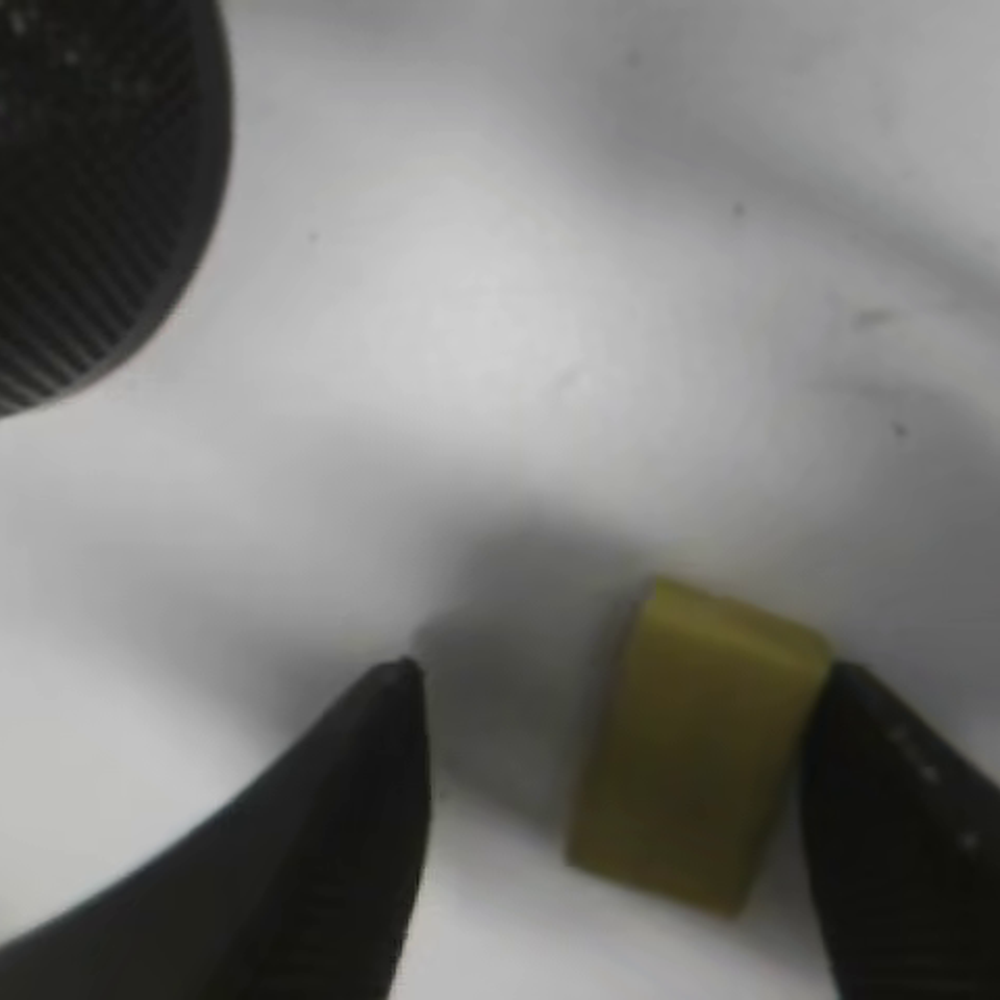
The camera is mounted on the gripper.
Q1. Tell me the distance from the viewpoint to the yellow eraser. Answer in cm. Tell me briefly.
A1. Estimated at 11.8 centimeters.

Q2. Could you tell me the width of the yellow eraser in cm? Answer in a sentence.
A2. My estimate is 2.2 centimeters.

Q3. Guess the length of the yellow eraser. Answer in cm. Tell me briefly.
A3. 3.6 centimeters, roughly.

